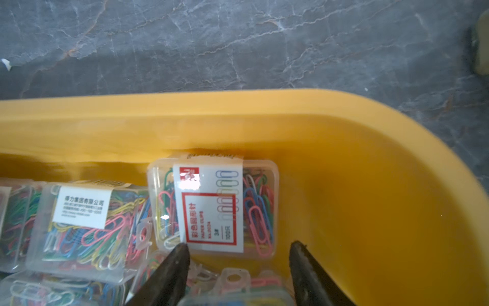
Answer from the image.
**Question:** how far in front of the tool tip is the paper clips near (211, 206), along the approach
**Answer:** About 11 millimeters.

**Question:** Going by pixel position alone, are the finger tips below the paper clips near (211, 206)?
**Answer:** Yes.

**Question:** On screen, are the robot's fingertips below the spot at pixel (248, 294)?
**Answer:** No.

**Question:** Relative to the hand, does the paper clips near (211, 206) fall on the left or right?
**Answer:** Going by the photo, left.

